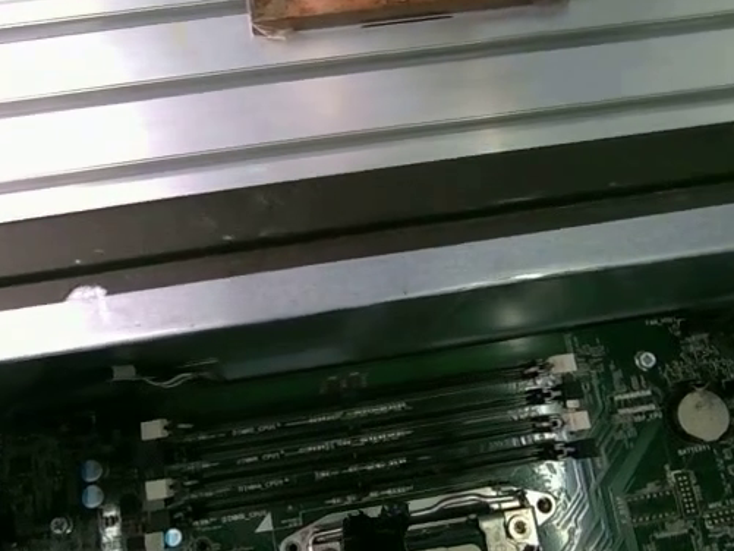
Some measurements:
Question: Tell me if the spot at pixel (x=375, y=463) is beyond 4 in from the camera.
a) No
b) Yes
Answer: b

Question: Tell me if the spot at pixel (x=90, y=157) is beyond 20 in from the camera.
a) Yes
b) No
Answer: b

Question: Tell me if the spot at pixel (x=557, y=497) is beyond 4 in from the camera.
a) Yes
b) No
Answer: a

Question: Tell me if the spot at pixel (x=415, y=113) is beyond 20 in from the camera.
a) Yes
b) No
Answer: b

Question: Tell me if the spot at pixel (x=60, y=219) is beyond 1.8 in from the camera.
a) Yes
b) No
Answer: a

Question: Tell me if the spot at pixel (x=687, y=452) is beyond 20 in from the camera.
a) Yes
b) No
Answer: b

